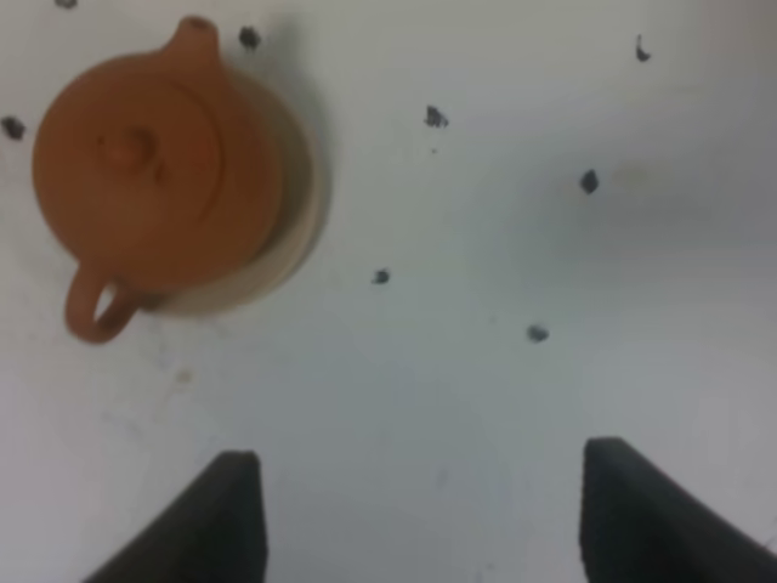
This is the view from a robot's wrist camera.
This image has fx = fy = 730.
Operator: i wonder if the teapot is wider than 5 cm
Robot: yes
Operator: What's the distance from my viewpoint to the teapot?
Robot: It's about 24.3 cm away.
